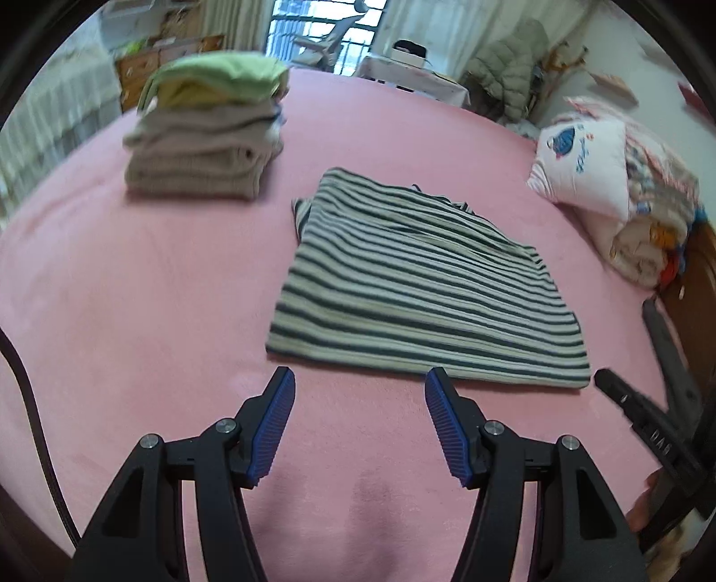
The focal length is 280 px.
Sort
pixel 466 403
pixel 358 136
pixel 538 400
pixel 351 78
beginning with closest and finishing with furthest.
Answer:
pixel 466 403, pixel 538 400, pixel 358 136, pixel 351 78

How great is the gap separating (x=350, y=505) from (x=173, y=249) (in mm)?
318

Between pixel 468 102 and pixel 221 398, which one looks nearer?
pixel 221 398

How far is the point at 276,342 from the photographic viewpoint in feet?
0.771

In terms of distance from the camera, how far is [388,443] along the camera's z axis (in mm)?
213

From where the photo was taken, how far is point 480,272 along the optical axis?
1.205 feet

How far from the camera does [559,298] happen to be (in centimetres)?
39.3

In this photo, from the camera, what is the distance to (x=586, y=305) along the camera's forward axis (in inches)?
17.37

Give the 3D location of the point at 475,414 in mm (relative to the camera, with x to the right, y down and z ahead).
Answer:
(41, 38, 83)

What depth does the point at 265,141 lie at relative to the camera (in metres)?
0.295

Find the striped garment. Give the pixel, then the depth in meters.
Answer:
[415,286], 0.318 meters

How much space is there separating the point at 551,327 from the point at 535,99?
7.484 feet

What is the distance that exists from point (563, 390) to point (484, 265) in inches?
8.75

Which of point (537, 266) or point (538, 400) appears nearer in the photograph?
point (538, 400)

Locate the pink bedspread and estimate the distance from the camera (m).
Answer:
[134,286], 0.224 m

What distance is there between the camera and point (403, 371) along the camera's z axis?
25.5 centimetres

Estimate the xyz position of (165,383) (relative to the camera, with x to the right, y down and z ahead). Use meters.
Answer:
(-0.164, 0.068, 0.188)

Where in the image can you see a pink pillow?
[586, 170]

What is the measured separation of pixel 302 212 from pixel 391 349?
0.209 m

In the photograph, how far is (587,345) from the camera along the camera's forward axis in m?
0.368
